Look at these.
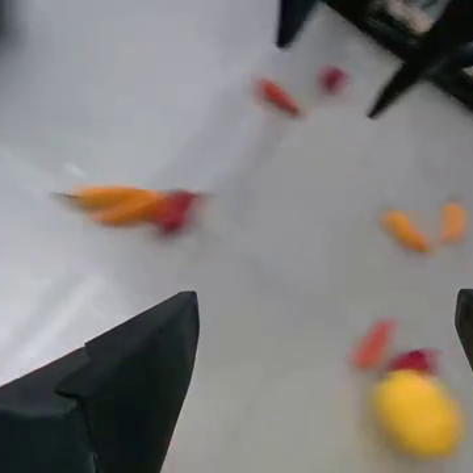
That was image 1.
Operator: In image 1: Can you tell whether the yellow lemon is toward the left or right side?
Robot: Right
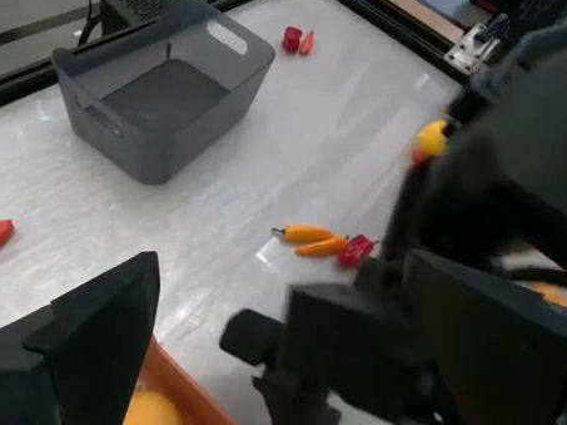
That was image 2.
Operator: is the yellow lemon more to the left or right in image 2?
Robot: Left
